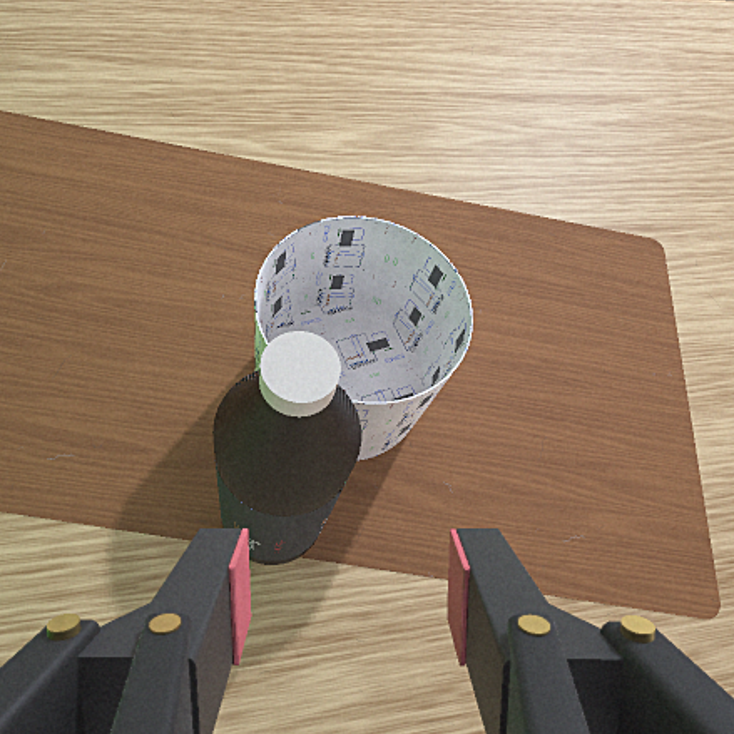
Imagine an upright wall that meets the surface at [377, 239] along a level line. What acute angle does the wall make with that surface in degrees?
2°
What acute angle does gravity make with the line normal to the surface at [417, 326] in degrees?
88°
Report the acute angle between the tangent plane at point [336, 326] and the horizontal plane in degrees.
0°
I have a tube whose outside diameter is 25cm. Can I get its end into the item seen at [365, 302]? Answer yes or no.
no
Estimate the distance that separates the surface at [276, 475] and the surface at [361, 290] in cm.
24cm
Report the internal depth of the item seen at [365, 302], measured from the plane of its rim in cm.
10cm
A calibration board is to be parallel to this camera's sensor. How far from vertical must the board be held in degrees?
61°
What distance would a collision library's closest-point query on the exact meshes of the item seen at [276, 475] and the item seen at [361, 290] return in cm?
1cm
